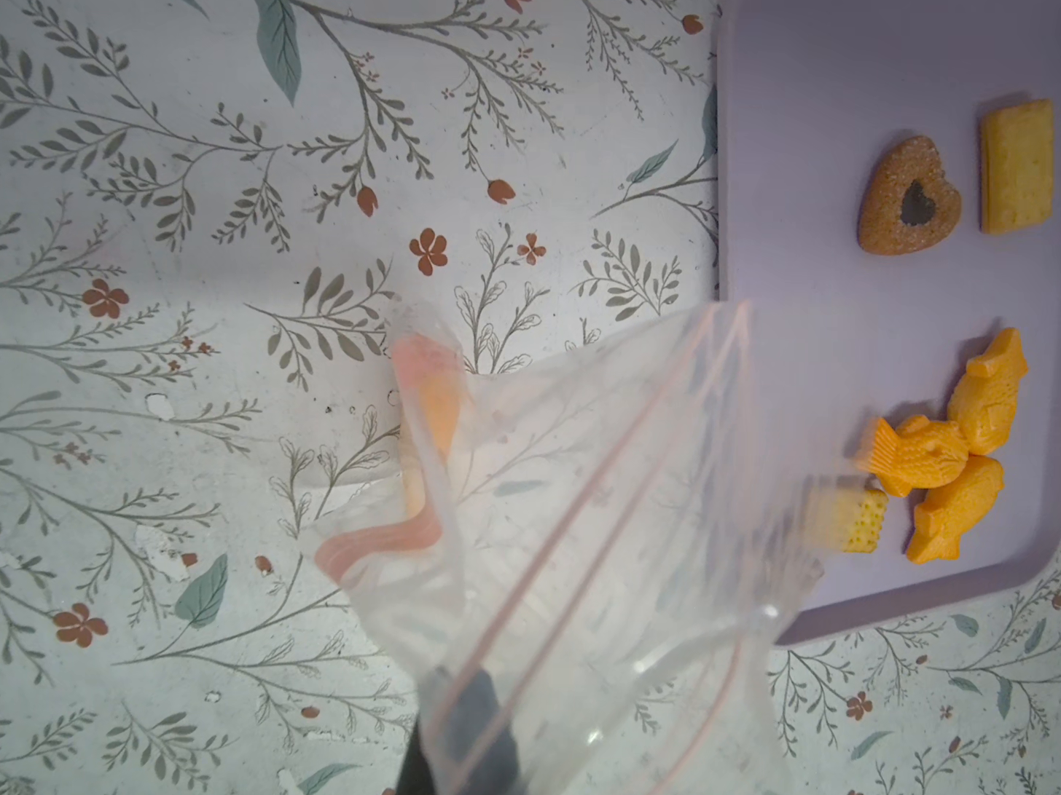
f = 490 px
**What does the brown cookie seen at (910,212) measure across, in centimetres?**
~4.4cm

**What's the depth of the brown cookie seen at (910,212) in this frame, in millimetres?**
~228mm

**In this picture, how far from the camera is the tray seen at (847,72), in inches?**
~8.7in

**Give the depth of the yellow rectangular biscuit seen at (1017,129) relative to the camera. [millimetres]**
~231mm

